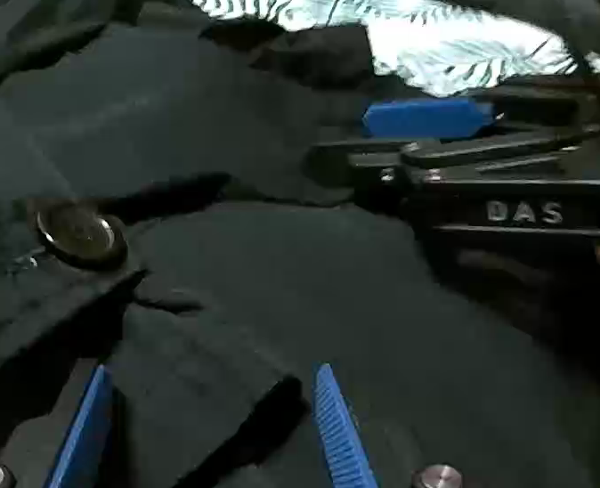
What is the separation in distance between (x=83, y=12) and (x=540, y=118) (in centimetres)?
26.2

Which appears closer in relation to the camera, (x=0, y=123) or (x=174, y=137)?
(x=0, y=123)

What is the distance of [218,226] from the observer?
183 millimetres

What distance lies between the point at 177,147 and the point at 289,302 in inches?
3.31

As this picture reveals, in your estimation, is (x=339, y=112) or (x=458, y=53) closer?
(x=339, y=112)

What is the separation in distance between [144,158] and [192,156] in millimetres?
18

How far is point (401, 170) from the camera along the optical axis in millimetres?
176

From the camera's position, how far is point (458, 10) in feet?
1.315

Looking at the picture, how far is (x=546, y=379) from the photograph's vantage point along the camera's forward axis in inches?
6.08

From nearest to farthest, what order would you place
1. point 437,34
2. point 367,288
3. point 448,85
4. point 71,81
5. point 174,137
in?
point 367,288 → point 174,137 → point 71,81 → point 448,85 → point 437,34

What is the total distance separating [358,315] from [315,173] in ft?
0.217

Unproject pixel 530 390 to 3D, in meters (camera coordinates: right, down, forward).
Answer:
(0.070, 0.043, 0.151)

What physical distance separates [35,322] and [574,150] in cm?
15.7

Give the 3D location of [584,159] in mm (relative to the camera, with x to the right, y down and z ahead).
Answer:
(84, -24, 145)

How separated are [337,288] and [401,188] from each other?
1.62 inches

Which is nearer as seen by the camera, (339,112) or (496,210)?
(496,210)

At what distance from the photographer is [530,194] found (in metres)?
0.148

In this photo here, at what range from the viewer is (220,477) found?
4.73 inches

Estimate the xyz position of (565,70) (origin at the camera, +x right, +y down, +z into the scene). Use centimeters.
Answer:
(18.6, -11.5, 33.3)

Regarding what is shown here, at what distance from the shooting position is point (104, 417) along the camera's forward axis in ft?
0.333

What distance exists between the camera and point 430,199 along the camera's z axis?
16.8cm

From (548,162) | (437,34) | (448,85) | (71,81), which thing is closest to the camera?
(548,162)

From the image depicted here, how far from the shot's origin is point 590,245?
142 mm
